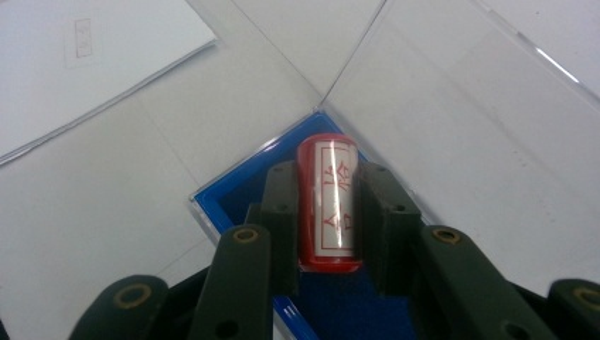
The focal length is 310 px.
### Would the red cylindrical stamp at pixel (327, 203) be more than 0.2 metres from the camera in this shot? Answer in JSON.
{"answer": false}

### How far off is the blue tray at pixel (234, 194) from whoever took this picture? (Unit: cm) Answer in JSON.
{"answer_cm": 15.2}

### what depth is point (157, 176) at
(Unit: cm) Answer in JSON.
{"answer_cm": 17.0}

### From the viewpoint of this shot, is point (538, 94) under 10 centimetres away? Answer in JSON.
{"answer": false}

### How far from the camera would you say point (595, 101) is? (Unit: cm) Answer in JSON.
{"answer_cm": 20.6}

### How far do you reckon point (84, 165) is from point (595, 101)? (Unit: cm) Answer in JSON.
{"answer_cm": 32.3}

